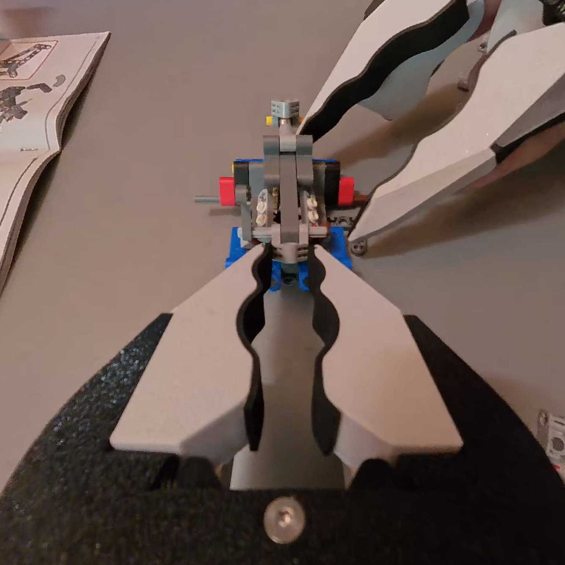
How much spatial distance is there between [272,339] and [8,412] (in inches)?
5.11

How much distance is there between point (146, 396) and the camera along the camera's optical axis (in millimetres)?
73

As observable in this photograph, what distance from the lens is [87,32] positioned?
299mm

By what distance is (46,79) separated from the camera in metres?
0.263

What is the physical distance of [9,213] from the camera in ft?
0.668

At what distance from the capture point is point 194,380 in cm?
7.7

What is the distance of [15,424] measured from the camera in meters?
0.161

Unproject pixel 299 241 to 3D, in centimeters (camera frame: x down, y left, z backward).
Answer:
(-1.7, -0.7, -14.8)

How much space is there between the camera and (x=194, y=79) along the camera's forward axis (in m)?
0.258

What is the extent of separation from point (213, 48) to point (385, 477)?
31.3 centimetres

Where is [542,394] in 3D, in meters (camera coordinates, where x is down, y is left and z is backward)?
(0.048, -0.111, -0.144)

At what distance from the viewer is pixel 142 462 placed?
0.061m

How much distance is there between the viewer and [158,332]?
9.0 cm

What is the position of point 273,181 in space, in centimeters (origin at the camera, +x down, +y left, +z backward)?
(-4.8, 0.4, -16.5)
